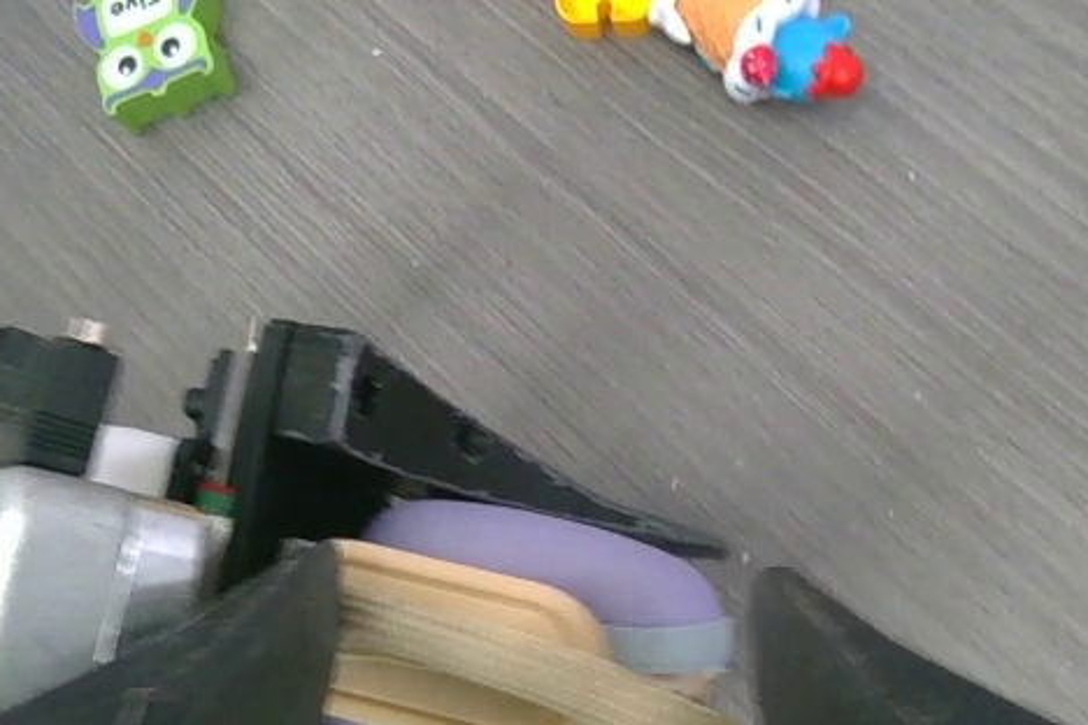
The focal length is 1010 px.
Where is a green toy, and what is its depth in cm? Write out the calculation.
Pixel: (149, 22)
Edges: (94, 48), (222, 6)
Size in pixels = √((222 − 94)² + (48 − 6)²) = 135 px
Real size ≈ 5.2 cm
Depth = focal length × real size / size in pixels = 1010 × 5.2 / 135 = 38.9 cm
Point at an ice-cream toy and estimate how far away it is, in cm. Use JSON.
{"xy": [759, 29], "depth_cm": 32.0}
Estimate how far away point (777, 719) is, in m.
0.130
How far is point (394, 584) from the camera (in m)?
0.150
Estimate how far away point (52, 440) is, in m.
0.120
